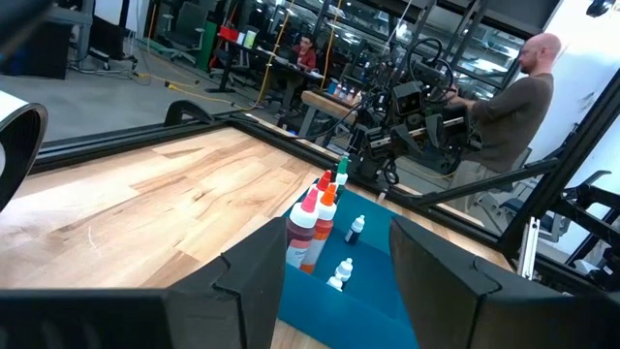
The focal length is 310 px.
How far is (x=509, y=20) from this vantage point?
386.6 centimetres

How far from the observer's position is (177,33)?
4.808m

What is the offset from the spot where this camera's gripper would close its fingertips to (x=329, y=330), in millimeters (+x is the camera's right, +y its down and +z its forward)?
(6, 122, 180)

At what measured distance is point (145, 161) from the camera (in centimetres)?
48.4

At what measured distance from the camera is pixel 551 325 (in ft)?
0.138

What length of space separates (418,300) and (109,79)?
13.458 ft

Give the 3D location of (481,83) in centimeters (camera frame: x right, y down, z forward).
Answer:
(221.2, -121.8, 405.5)

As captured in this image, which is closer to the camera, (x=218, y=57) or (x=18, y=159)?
(x=18, y=159)

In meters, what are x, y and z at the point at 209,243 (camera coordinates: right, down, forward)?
(-0.121, 0.079, 0.372)

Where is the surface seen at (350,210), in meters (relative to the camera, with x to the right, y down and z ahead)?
(0.062, 0.054, 0.512)

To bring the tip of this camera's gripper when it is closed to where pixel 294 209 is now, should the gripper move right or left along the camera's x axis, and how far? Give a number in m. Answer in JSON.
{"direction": "left", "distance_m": 0.028}

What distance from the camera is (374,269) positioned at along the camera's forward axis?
0.454 m

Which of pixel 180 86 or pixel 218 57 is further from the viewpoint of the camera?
pixel 218 57

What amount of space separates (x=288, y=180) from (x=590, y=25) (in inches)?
186.28

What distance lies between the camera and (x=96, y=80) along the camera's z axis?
3136 millimetres

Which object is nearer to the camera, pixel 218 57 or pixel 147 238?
pixel 147 238

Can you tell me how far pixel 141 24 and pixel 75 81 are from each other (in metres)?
2.094

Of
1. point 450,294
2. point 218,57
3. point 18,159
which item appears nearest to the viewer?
point 450,294

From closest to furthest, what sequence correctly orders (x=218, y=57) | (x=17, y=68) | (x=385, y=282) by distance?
(x=385, y=282), (x=17, y=68), (x=218, y=57)

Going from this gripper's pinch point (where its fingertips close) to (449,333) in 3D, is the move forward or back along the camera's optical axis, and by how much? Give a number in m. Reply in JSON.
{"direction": "back", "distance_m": 0.042}

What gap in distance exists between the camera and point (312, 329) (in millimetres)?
296

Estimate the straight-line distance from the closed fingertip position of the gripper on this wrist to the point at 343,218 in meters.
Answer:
0.413

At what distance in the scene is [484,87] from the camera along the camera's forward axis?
405.6 centimetres

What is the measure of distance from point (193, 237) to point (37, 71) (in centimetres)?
327.4

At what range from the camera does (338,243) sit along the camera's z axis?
1.582 feet

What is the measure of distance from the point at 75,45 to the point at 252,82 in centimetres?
227.7

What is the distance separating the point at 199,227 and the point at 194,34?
17.026 feet
